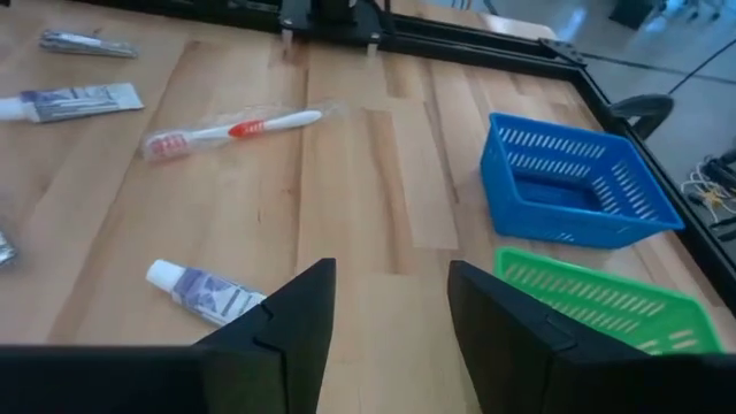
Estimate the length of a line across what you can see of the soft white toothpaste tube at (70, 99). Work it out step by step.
Real size ≈ 2.6 cm
Edges: (69, 87), (72, 117)
Size in the image = √((72 − 69)² + (117 − 87)²) = 30 px
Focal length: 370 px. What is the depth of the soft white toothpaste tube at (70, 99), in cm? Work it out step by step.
Depth = focal length × real size / size in the image = 370 × 2.6 / 30 = 32.1 cm
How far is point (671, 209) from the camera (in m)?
0.313
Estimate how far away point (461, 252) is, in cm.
31.3
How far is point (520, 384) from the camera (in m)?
0.067
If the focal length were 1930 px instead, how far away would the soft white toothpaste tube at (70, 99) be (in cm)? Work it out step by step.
Depth = focal length × real size / size in the image = 1930 × 2.6 / 30 = 167.3 cm
